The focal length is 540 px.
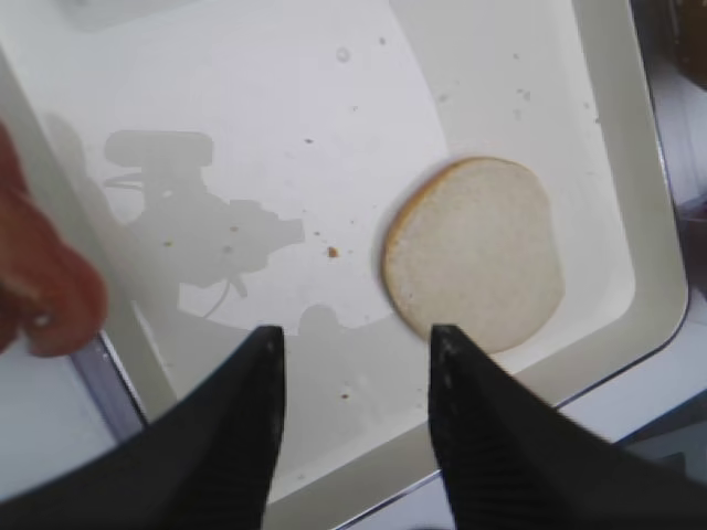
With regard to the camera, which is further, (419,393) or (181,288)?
(419,393)

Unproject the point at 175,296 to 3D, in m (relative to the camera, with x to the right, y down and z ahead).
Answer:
(-0.072, 0.023, 0.216)

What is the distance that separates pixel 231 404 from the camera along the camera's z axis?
0.273 feet

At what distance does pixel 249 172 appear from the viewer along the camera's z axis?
8.55 inches

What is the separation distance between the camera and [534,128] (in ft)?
0.840

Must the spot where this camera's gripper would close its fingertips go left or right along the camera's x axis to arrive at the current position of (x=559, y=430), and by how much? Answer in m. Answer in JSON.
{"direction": "right", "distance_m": 0.027}

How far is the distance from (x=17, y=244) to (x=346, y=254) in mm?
123

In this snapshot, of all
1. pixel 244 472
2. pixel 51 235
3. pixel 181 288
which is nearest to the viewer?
pixel 244 472

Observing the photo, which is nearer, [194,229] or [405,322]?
[194,229]

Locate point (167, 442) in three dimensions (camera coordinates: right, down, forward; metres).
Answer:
(-0.025, 0.027, 0.073)

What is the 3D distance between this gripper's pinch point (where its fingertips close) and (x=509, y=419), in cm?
4.8

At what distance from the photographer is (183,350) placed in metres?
0.221

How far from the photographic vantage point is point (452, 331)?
0.114m

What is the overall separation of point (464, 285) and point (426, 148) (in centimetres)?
6.6

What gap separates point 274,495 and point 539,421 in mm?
199

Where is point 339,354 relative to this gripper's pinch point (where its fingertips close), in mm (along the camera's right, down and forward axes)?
(-8, 24, 122)

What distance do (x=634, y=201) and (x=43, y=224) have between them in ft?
0.840

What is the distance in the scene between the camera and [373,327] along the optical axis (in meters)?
0.246

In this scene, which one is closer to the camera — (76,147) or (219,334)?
(76,147)

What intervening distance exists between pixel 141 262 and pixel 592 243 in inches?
8.44

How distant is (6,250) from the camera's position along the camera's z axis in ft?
0.515

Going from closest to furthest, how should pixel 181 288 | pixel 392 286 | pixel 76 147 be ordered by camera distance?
1. pixel 76 147
2. pixel 181 288
3. pixel 392 286

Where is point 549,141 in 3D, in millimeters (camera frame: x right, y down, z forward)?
(93, -47, 260)

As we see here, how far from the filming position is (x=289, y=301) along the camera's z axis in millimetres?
232

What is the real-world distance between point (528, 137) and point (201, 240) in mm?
156

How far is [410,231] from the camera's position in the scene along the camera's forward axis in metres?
0.236

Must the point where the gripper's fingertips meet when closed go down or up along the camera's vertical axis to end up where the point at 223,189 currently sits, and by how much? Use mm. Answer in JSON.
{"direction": "up", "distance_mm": 48}
